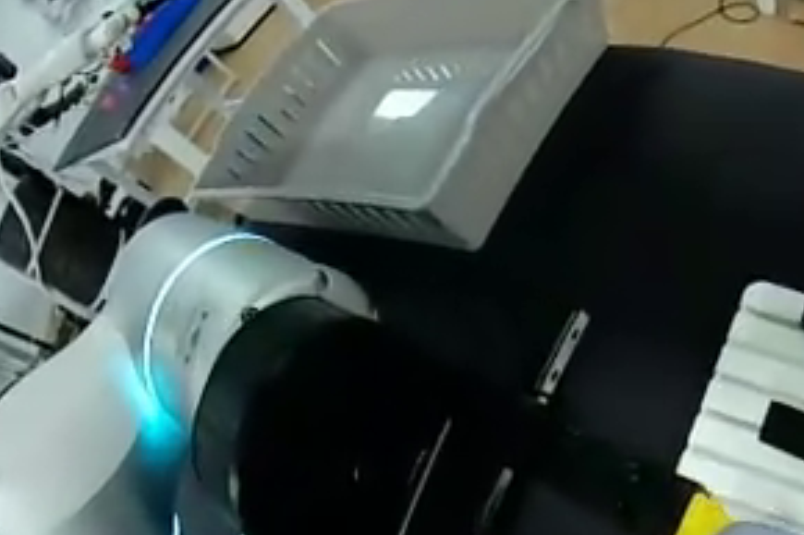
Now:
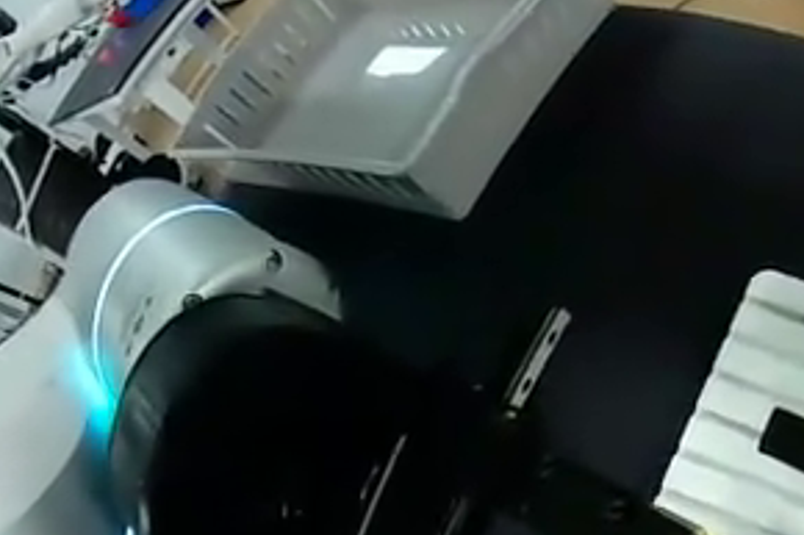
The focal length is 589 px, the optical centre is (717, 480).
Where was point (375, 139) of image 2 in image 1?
[393, 176]
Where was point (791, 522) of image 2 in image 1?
[793, 507]
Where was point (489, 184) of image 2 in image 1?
[500, 217]
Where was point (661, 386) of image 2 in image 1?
[668, 390]
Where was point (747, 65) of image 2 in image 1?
[731, 96]
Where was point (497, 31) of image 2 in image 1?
[503, 75]
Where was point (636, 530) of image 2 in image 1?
[654, 489]
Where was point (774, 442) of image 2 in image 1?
[772, 431]
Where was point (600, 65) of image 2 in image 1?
[597, 102]
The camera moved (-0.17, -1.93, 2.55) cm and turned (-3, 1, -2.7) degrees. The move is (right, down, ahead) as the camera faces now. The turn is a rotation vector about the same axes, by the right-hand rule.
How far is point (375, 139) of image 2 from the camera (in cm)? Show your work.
Match in image 1: (393, 176)
Lens distortion: too large to triangulate
Estimated depth ≈ 32.4 cm
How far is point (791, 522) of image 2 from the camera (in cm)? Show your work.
Match in image 1: (793, 507)
Lens distortion: small
Without the rotation = (793, 507) rotated by (3, -1, 2.7) degrees = (782, 479)
Parallax in y = 479 - 522 = -43 px
Pixels from centre = 479 - 480 = -1 px
Depth = (focal length * move down - pixels from centre * move ahead) / parallax = (589 * (-1.93) - (-1) * 2.55) / (-43) = (-1136.77 - (-2.55)) / (-43) = -1134.22 / (-43) = 26.4 cm
